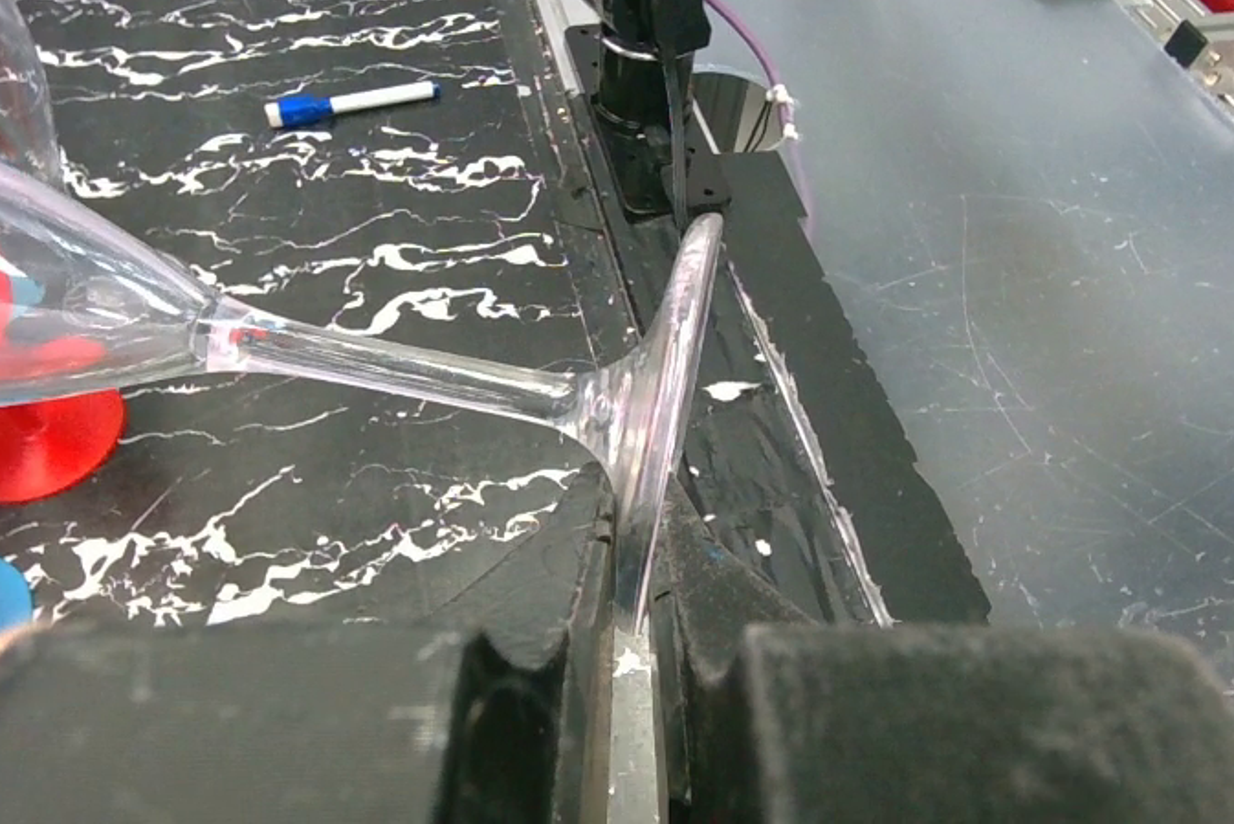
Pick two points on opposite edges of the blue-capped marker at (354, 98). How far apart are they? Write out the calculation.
Actual span ≈ 10.9 cm
Edge pixels: (266, 117), (433, 83)
Span in the image = √((433 − 266)² + (117 − 83)²) = 170 px
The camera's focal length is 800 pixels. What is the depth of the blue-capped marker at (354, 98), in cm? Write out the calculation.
Distance = focal length × actual span / span in the image = 800 × 10.9 / 170 = 51.3 cm
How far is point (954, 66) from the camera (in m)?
0.616
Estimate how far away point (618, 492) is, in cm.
12.2
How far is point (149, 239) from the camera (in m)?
0.450
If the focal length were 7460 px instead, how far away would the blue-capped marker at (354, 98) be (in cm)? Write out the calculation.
Distance = focal length × actual span / span in the image = 7460 × 10.9 / 170 = 478.3 cm
